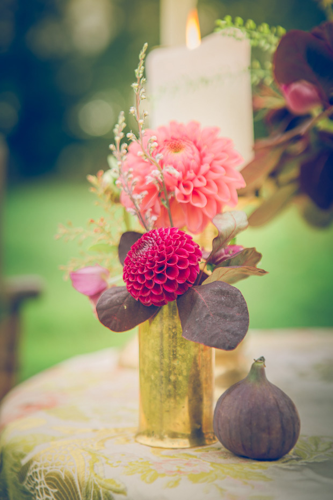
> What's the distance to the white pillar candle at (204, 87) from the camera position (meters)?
It's 0.476 meters away.
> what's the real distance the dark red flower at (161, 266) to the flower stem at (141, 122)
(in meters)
Around 0.087 meters, point to point.
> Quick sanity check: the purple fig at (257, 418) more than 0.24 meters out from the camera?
yes
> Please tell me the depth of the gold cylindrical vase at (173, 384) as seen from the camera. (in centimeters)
36.5 centimeters, roughly.
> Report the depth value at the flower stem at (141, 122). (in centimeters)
That's 35.5 centimeters.
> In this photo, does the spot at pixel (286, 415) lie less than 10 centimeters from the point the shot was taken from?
no
